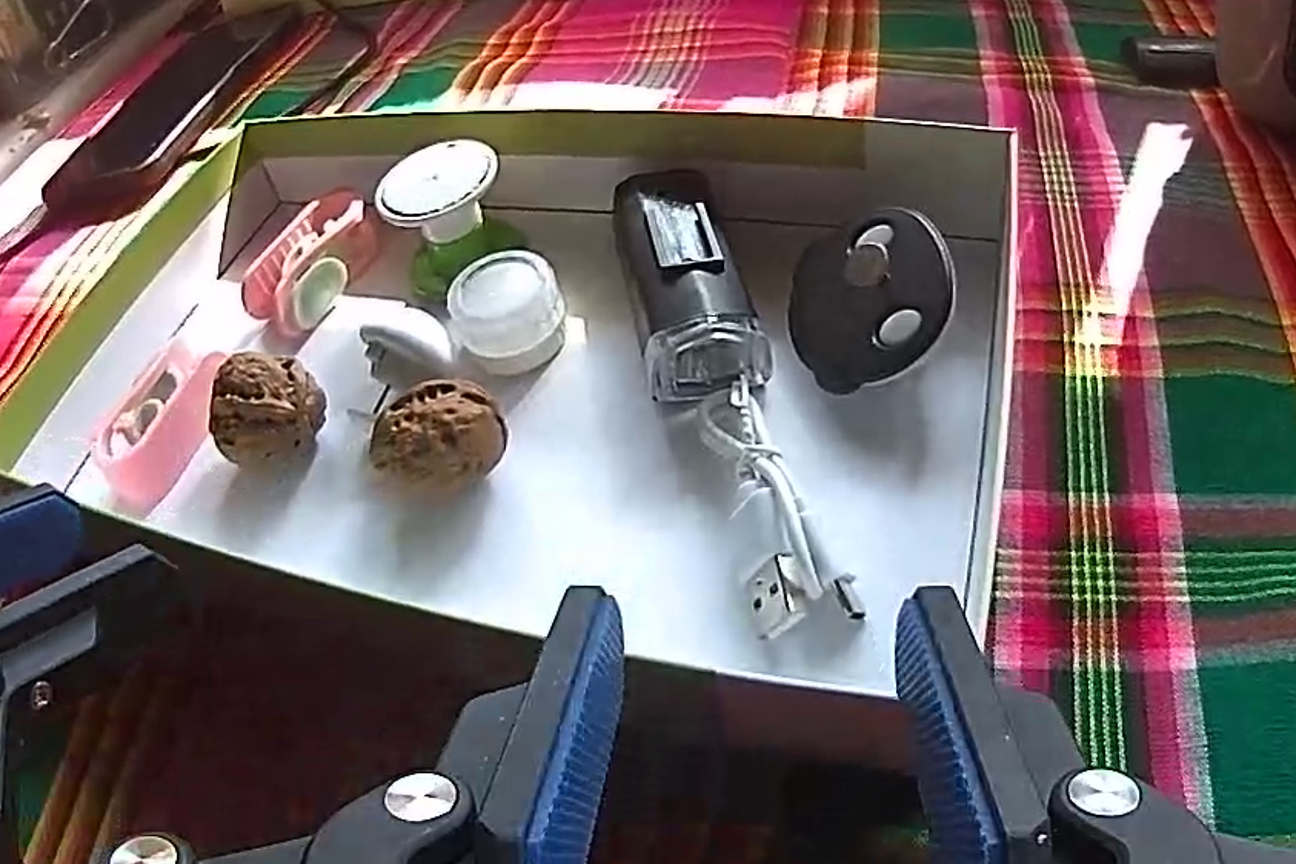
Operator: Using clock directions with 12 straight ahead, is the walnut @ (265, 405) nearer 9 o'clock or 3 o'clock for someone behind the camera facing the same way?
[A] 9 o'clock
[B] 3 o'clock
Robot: A
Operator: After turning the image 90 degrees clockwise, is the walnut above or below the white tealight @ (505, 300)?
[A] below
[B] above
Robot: B
